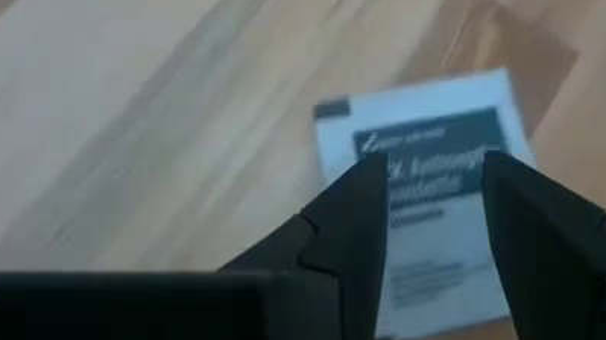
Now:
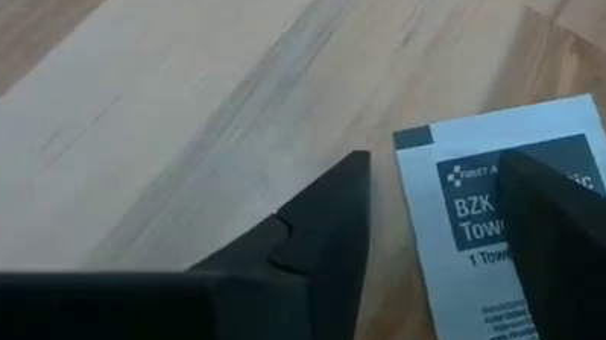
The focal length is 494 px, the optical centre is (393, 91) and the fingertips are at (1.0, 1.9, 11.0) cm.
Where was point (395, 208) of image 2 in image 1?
[309, 174]
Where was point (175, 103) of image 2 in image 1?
[113, 68]
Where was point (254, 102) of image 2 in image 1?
[187, 68]
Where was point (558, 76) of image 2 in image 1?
[477, 44]
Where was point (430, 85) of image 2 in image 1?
[354, 52]
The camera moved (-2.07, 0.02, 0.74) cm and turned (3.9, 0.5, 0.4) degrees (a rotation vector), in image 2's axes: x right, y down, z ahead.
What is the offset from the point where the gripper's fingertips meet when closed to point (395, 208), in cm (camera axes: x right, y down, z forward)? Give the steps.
Match in image 1: (309, 174)
Lens distortion: small
Without the rotation = (309, 174) rotated by (-3.9, -0.5, -0.4) degrees = (304, 210)
Shift in x = 304 - 395 = -91 px
Pixels from centre = 304 - 393 = -89 px
Depth = (focal length * move right - pixels from centre * move ahead) / shift = (494 * (-2.07) - (-89) * 0.74) / (-91) = (-1022.58 - (-65.86)) / (-91) = -956.72 / (-91) = 10.5 cm
Right of the camera = (x - centre x) * depth / focal length = (395 - 393) * 10.5 / 494 = 0.0 cm
Down from the camera = (y - centre y) * depth / focal length = (208 - 91) * 10.5 / 494 = 2.5 cm
Offset = (right, down, depth) - fingertips = (0.0, 2.5, 10.5) - (1.0, 1.9, 11.0) = (-1.0, 0.6, -0.5) cm
Between the fingers? yes
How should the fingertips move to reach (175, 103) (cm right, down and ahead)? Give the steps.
Match in image 1: (113, 68)
Lens distortion: small
Without the rotation = (113, 68) rotated by (-3.9, -0.5, -0.4) degrees = (107, 104)
Shift in x = 107 - 175 = -68 px
Pixels from centre = 107 - 393 = -286 px
Depth = (focal length * move right - pixels from centre * move ahead) / shift = (494 * (-2.07) - (-286) * 0.74) / (-68) = (-1022.58 - (-211.64)) / (-68) = -810.94 / (-68) = 11.9 cm
Right of the camera = (x - centre x) * depth / focal length = (175 - 393) * 11.9 / 494 = -5.3 cm
Down from the camera = (y - centre y) * depth / focal length = (103 - 91) * 11.9 / 494 = 0.3 cm
Offset = (right, down, depth) - fingertips = (-5.3, 0.3, 11.9) - (1.0, 1.9, 11.0) = (-6.3, -1.6, 0.9) cm
Between the fingers? no
